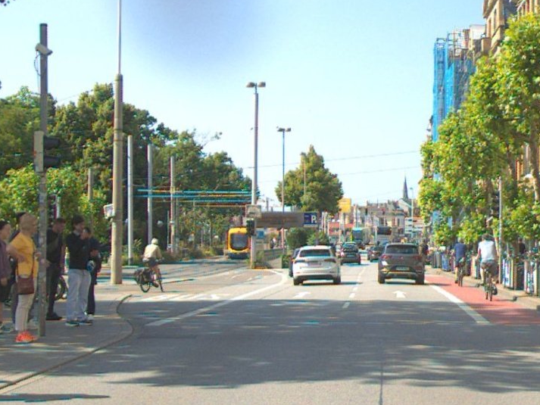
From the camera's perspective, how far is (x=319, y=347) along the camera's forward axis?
1757cm

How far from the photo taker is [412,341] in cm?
1881

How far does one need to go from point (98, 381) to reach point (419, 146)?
55.9 metres

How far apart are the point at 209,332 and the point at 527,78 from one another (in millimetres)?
13163

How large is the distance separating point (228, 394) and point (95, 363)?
349 centimetres

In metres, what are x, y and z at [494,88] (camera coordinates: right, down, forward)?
(6.73, -3.25, 36.24)

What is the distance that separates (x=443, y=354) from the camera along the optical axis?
1663 centimetres

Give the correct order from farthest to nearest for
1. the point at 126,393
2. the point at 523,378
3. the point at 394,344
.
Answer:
1. the point at 394,344
2. the point at 523,378
3. the point at 126,393

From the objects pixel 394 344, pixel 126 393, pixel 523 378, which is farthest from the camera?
pixel 394 344

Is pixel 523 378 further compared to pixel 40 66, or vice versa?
pixel 40 66

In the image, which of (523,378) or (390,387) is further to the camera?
(523,378)

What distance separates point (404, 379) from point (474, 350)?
159 inches

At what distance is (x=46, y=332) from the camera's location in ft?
62.8

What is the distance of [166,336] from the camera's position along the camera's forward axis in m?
19.5

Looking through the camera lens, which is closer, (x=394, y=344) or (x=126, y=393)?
(x=126, y=393)

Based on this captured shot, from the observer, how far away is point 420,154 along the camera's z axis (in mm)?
68716

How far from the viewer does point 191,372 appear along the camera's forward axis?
1425cm

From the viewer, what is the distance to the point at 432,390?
1256 cm

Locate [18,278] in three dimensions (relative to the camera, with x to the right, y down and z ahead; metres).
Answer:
(-3.54, 1.04, 17.85)

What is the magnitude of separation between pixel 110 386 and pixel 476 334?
8669mm

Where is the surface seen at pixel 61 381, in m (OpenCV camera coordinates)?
(-2.22, 1.85, 13.47)

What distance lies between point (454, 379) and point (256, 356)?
3417 millimetres

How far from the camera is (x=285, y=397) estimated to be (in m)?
11.9
